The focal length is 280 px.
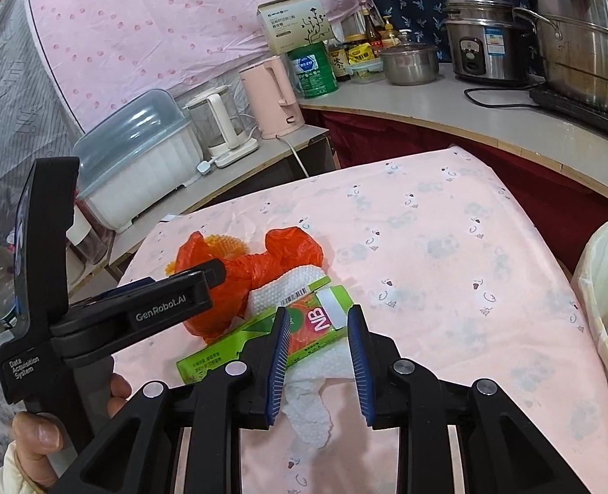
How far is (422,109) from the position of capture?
0.49 metres

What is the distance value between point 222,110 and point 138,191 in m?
0.32

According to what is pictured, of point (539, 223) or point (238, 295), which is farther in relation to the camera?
point (539, 223)

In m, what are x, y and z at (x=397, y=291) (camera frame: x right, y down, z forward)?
(0.089, 0.042, 0.251)

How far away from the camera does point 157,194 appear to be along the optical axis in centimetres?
70.9

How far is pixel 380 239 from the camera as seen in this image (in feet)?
1.01

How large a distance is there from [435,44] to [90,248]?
1443mm

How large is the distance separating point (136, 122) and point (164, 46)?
0.30m

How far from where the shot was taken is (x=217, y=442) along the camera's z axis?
0.05m

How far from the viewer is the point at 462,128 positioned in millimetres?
384

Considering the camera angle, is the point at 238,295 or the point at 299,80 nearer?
the point at 238,295

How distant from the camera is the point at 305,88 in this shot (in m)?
0.81

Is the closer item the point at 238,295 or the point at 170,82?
the point at 238,295

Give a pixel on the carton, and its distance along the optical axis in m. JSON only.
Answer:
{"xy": [316, 322], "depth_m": 0.212}

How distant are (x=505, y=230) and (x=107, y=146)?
89.8 cm

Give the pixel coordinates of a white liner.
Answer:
(605, 269)

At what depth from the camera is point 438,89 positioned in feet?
1.89

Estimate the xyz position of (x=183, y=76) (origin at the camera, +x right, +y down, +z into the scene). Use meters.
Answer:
(-0.413, -0.572, 0.740)

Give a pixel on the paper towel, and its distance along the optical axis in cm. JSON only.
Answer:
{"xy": [312, 411], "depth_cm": 19.3}

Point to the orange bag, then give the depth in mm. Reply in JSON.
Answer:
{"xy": [249, 277], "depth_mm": 251}

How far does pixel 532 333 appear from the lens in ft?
0.53
